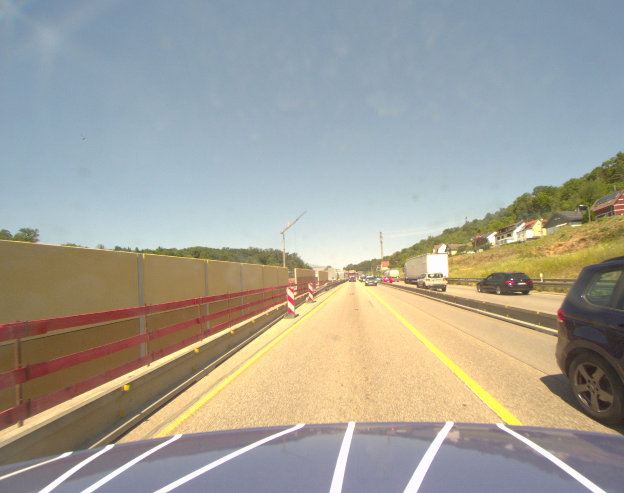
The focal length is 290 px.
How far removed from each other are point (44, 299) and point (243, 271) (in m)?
13.7

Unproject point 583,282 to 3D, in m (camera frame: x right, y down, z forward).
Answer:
(2.96, 0.37, 2.73)

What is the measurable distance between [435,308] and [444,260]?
863 inches

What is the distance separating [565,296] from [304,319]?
9420 millimetres

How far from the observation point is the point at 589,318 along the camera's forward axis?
9.68ft

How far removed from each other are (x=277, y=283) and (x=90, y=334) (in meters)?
26.8

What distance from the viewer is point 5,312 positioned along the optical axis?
311 inches

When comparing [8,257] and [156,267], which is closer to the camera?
[8,257]

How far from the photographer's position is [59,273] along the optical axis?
9.25m

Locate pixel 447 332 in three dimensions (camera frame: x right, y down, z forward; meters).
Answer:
(3.81, 2.36, 7.39)

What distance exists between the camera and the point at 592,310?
294cm

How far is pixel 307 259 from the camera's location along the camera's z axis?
1173 centimetres

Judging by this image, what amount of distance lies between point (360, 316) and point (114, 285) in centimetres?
885

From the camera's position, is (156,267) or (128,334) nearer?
(128,334)

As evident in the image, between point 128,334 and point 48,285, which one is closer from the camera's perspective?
point 48,285

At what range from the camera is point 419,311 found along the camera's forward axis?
1192 centimetres

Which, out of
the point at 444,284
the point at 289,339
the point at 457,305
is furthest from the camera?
the point at 444,284

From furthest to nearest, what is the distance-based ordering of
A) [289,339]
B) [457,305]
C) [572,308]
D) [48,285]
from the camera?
[457,305] > [48,285] > [289,339] > [572,308]

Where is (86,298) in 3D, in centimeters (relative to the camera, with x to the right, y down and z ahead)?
(-681, 167, 992)

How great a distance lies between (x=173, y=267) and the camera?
14280mm

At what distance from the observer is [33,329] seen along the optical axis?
836 cm

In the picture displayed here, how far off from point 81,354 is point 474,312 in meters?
13.0

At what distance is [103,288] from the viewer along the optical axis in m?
10.6
